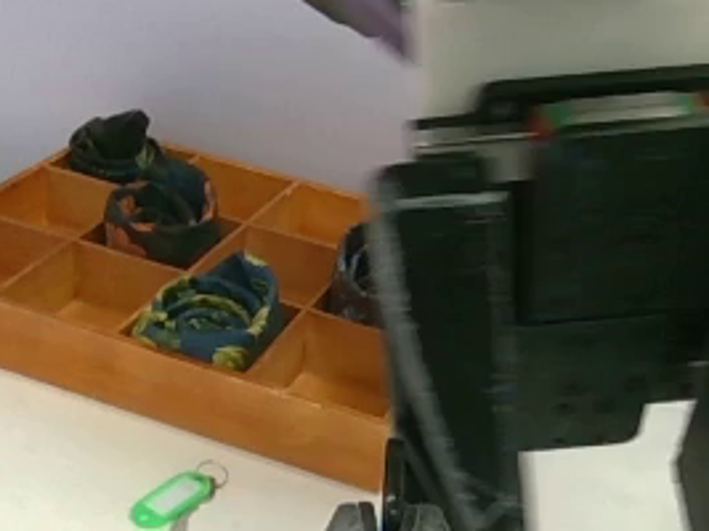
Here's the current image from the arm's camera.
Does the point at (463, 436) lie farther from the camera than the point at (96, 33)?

no

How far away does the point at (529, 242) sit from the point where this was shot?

about 18.5 centimetres

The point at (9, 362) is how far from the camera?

about 63.6 centimetres

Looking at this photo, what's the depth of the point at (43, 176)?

about 78.3 centimetres

